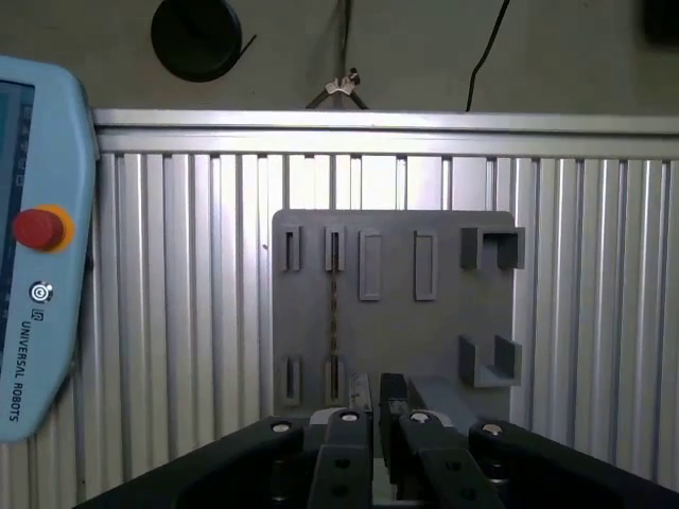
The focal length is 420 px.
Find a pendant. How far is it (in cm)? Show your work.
Location: (32, 266)
Edges: (49, 64), (49, 406)
Apparent size = 406 − 64 = 342 px
Physical size ≈ 26.5 cm
Distance from the camera = focal length × physical size / apparent size = 420 × 26.5 / 342 = 32.5 cm
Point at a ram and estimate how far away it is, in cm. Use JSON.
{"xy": [334, 308], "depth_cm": 35.4}
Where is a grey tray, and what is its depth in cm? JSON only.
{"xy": [393, 339], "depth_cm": 36.0}
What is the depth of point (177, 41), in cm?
108.9
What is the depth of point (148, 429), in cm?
36.1
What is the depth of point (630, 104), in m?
1.199
